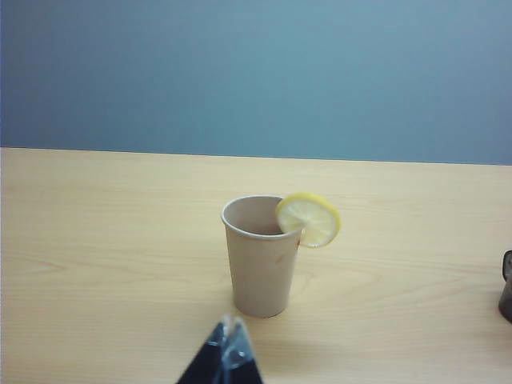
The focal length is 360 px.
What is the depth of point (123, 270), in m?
0.384
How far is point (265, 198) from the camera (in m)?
0.346
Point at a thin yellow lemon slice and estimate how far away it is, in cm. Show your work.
Pixel: (308, 219)
Edges: (281, 200), (335, 236)
Span in the image = sqrt((335 - 281)^2 + (236 - 200)^2) = 65 px
Actual span ≈ 5.3 cm
Depth = focal length * actual span / span in the image = 360 * 5.3 / 65 = 29.4 cm
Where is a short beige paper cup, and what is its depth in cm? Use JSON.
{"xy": [262, 260], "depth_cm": 29.1}
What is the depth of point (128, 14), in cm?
62.3
